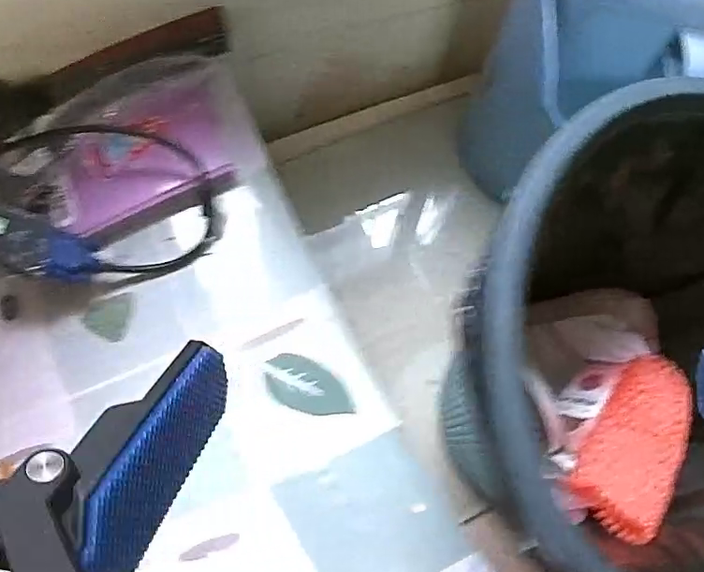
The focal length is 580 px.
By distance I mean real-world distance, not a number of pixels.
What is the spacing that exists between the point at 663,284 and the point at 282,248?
285 millimetres

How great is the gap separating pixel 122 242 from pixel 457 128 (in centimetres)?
35.7

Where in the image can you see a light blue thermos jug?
(614, 12)

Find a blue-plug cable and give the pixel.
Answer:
(61, 251)

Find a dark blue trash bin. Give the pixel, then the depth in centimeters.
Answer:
(511, 227), 20.9 centimeters

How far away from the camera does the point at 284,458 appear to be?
1.133 ft

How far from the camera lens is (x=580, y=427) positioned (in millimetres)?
356

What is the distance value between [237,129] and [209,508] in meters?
0.258

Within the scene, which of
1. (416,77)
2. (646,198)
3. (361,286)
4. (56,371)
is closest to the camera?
(646,198)

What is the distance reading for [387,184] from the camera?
1.808 feet

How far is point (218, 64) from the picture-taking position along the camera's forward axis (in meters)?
0.418

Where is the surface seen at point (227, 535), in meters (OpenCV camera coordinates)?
(-0.081, 0.155, 0.329)

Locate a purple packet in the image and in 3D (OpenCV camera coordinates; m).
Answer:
(134, 151), at (-0.158, -0.089, 0.386)

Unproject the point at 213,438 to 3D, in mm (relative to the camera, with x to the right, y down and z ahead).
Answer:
(-88, 96, 347)

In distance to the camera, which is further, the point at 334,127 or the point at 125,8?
the point at 334,127

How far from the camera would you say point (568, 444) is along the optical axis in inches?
13.89

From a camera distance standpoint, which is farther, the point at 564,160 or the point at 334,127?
the point at 334,127

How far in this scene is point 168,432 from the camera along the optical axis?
98 mm

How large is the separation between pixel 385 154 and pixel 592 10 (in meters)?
0.288

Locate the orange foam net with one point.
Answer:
(628, 447)

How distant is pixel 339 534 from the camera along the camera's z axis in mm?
332

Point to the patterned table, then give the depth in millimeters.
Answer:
[297, 470], 343 millimeters

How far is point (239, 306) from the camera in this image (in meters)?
0.372
